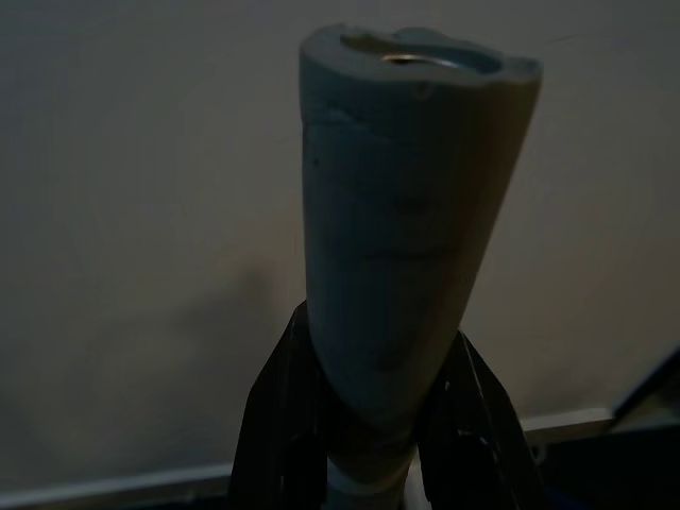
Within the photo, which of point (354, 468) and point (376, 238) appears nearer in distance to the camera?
point (376, 238)

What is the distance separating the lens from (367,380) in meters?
0.067

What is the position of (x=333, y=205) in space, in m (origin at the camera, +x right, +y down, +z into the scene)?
(-0.001, -0.006, 0.055)

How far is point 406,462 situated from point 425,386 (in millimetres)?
26

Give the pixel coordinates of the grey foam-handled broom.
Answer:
[409,235]

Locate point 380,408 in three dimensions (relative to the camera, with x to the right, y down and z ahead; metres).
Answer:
(0.006, 0.025, 0.070)

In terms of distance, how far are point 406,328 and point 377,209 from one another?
1.8cm

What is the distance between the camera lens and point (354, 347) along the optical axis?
6.3cm

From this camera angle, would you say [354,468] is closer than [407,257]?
No

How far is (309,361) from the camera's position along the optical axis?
0.224ft

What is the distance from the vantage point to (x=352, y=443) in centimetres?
7.7

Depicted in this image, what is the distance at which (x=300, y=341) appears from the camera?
0.231 feet

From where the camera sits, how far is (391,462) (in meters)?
0.083

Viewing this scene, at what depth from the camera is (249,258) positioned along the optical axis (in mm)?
283

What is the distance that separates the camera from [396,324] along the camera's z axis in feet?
0.196

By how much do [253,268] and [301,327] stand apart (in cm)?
22.3
